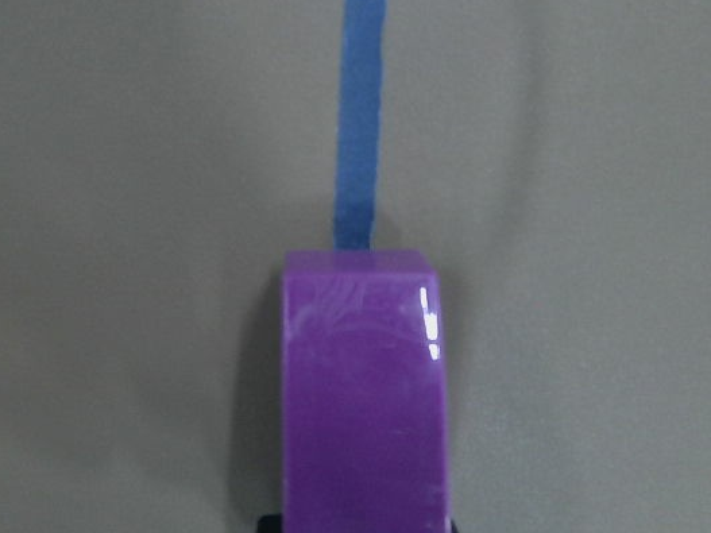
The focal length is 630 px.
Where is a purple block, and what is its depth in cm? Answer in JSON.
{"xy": [363, 393], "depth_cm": 12.2}
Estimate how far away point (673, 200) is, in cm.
15.1
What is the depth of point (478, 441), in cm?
15.9
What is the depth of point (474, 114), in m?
0.148
